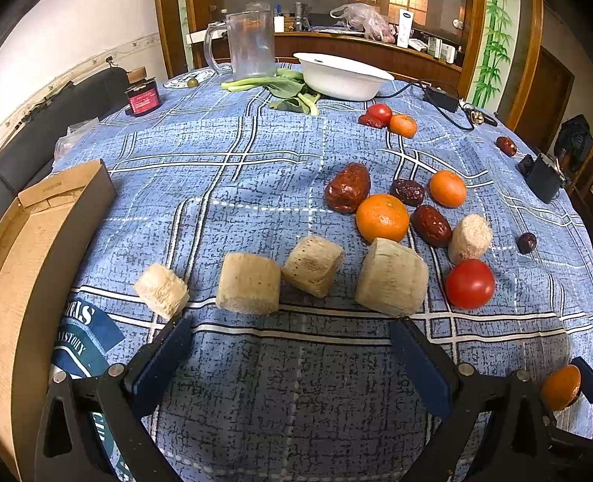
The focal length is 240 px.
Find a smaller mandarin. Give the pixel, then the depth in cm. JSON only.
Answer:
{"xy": [448, 188], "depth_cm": 15.6}

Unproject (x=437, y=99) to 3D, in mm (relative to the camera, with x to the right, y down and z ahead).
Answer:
(273, -276, 337)

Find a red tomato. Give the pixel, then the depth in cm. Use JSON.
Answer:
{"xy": [470, 284], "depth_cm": 10.1}

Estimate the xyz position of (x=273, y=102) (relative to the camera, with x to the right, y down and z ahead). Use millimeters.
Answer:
(-30, -186, 277)

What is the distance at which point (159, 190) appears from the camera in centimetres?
17.2

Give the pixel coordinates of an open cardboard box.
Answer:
(26,259)

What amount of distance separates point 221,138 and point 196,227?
129mm

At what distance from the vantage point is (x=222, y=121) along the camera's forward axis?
226 millimetres

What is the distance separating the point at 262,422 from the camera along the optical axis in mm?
80

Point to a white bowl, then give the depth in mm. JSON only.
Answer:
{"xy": [342, 76], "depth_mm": 246}

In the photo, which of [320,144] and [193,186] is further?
[320,144]

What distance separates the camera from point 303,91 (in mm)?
301

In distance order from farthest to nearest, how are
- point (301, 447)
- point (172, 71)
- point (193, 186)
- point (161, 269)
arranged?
1. point (172, 71)
2. point (193, 186)
3. point (161, 269)
4. point (301, 447)

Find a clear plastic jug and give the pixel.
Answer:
(252, 41)

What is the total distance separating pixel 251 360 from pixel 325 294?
0.159ft

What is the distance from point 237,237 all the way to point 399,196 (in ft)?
0.391

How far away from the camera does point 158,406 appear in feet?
0.258

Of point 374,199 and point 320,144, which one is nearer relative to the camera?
point 374,199

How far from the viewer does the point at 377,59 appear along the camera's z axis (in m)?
0.623

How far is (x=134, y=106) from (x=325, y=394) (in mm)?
471

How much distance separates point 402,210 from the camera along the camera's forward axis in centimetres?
12.9

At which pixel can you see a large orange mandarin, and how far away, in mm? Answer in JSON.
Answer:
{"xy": [382, 217], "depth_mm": 127}

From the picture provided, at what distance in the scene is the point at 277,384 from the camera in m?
0.092
